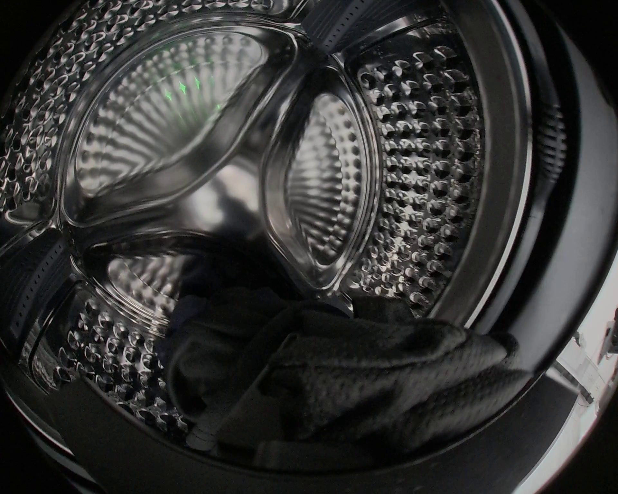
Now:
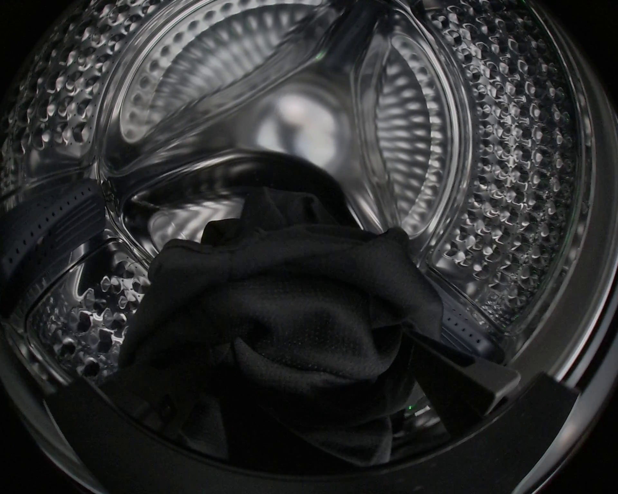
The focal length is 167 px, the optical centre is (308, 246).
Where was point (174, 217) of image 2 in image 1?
[128, 264]
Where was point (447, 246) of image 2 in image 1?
[356, 272]
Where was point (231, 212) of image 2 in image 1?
[176, 263]
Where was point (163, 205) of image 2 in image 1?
[118, 254]
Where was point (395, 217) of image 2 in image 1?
[306, 258]
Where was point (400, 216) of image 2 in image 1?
[311, 256]
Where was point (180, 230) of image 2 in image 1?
[135, 274]
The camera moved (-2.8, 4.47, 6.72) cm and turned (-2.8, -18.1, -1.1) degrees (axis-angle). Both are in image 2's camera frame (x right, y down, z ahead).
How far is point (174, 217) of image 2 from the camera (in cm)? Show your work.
Same point in image 1: (128, 264)
Lens distortion: too large to triangulate
Depth by eye ≈ 15.6 cm
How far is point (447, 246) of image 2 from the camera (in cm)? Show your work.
Same point in image 1: (356, 272)
Lens distortion: too large to triangulate
Depth by eye ≈ 21.4 cm
